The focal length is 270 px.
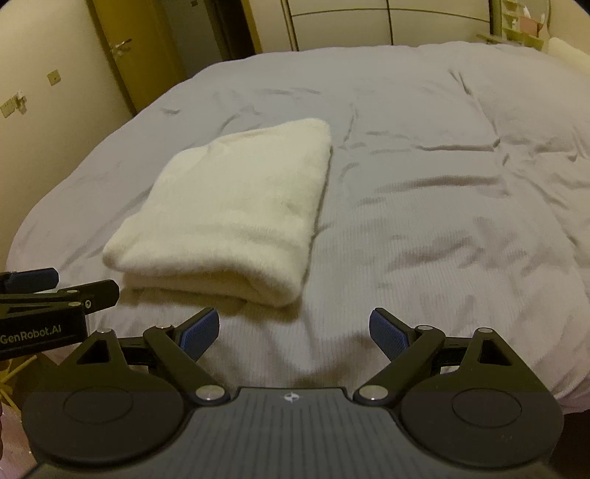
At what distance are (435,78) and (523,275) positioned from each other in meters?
0.692

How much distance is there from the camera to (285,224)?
0.260 metres

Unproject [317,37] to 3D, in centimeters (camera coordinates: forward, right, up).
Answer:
(162.0, 20.5, 162.2)

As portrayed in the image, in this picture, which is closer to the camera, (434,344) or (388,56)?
(434,344)

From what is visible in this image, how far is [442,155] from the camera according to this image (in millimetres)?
383

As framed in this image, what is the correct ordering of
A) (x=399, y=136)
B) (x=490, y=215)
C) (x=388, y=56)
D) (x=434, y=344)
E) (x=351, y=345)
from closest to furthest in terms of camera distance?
1. (x=434, y=344)
2. (x=351, y=345)
3. (x=490, y=215)
4. (x=399, y=136)
5. (x=388, y=56)

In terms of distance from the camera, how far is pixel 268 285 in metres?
0.234

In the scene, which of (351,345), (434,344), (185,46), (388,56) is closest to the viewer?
(434,344)

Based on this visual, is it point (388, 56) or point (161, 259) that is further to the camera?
point (388, 56)

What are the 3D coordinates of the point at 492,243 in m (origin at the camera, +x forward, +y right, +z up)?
(0.256, 0.234, 0.009)

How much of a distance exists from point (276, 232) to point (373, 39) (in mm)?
2157

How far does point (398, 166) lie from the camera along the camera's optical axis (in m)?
0.379

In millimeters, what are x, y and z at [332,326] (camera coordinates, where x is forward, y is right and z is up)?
(231, 36, -65)

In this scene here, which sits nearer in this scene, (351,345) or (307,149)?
(351,345)

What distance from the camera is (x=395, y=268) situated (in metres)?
0.263

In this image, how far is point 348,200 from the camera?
13.45 inches

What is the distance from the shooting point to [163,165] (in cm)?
53.2

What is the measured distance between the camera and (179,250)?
245 millimetres

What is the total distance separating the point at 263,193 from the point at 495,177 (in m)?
0.357

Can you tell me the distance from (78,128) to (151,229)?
2.002 metres

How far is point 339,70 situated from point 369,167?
0.606m

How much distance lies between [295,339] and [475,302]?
17.6 cm

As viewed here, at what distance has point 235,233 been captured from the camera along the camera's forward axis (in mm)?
252
